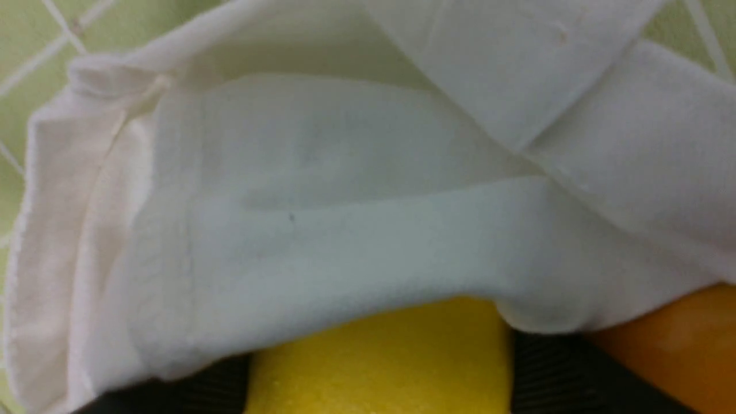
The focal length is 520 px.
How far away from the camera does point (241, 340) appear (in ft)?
0.276

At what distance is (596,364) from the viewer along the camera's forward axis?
0.286 ft

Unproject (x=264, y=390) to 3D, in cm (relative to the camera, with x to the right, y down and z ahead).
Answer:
(-2.1, 3.4, 10.1)

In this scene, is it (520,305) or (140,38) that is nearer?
(520,305)

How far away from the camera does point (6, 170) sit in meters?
0.165

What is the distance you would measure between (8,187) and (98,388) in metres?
0.117

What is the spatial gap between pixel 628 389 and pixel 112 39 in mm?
147

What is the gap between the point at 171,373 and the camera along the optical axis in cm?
8.3

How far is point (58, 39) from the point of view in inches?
5.77

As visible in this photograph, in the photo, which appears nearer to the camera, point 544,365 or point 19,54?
point 544,365

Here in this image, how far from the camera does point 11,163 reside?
6.44 inches

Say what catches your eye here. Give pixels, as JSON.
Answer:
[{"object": "yellow lemon", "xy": [379, 362]}, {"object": "bag", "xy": [344, 230]}]

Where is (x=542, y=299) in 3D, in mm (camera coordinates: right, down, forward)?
(32, 16, 95)

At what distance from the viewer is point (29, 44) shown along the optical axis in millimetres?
149

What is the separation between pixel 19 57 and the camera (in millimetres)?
151

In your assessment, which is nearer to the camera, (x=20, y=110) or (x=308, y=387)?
(x=308, y=387)

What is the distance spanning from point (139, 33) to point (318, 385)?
0.106 m

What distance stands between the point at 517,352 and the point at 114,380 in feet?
0.247
